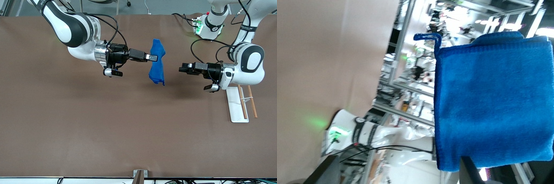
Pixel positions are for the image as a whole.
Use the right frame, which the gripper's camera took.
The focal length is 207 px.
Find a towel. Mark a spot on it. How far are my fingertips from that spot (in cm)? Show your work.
Where the fingertips would meet: at (399, 168), depth ≈ 16.4 cm
Towel: at (493, 104), depth ≈ 17.1 cm
Ahead = object depth - fingertip depth = 17.1 - 16.4 = 0.7 cm
Right of the fingertips ≈ 7.8 cm
Down from the fingertips ≈ -5.1 cm
Straight-line distance = √(ahead² + right² + down²) = √(0.7² + 7.8² + (-5.1)²) = 9.3 cm
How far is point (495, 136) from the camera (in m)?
0.171
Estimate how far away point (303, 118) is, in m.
0.710
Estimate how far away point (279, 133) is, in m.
0.610
